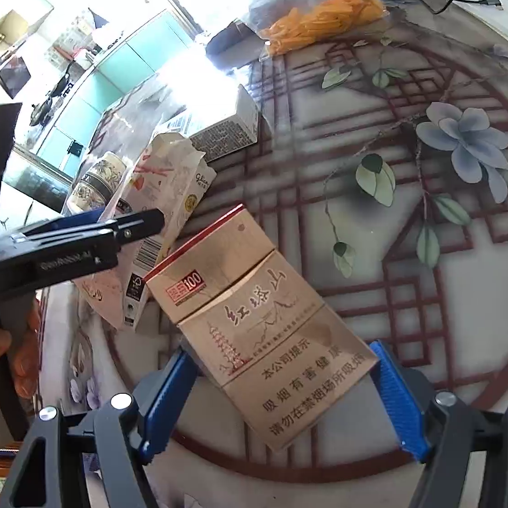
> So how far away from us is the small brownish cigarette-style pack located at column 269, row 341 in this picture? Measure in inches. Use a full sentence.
The z-distance from the camera to the small brownish cigarette-style pack located at column 269, row 341 is 4.0 in.
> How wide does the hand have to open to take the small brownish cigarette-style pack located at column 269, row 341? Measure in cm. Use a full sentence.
The estimated width of the small brownish cigarette-style pack located at column 269, row 341 is 5.1 cm.
